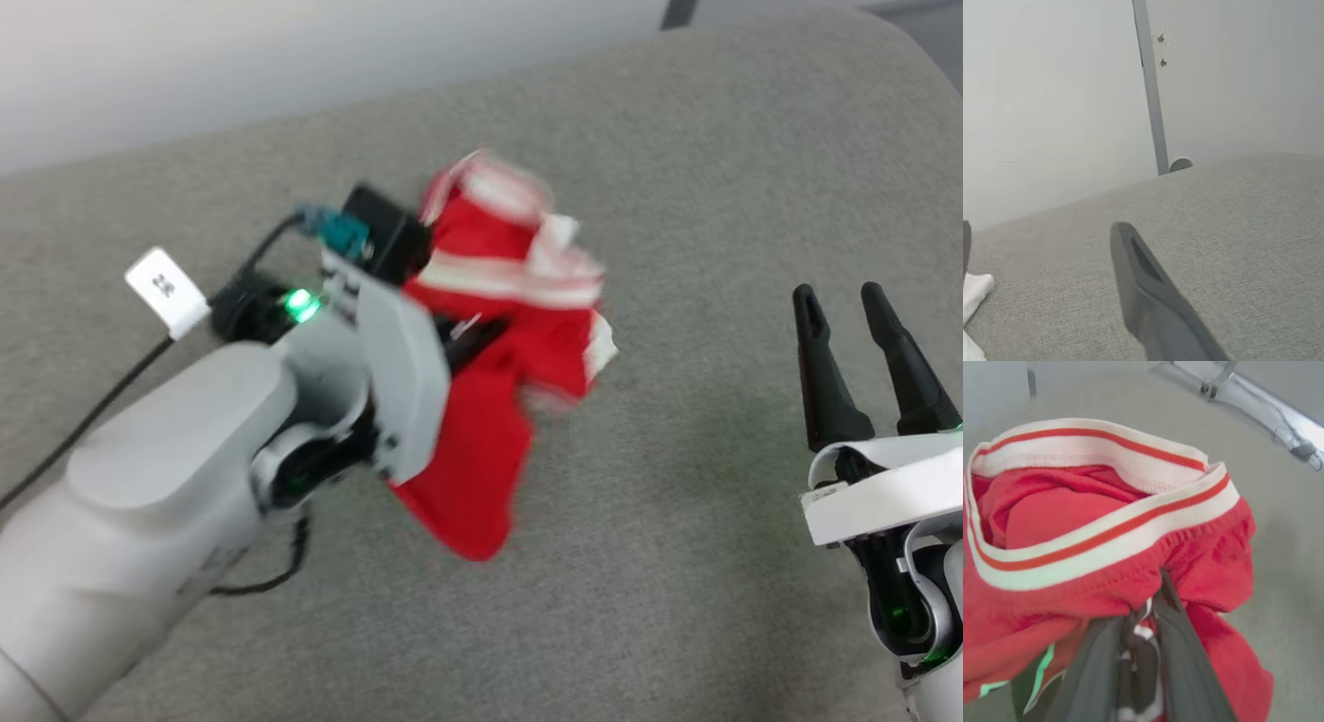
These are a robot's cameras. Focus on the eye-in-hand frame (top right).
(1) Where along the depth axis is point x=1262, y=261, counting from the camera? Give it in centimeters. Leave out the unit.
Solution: 29.4
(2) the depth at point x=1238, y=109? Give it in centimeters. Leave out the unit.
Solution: 72.7
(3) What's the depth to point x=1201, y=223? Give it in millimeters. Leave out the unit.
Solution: 348
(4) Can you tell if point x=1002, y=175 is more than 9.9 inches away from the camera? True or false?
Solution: True
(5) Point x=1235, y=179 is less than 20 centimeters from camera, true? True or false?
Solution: False
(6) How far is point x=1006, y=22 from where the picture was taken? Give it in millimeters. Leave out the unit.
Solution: 478
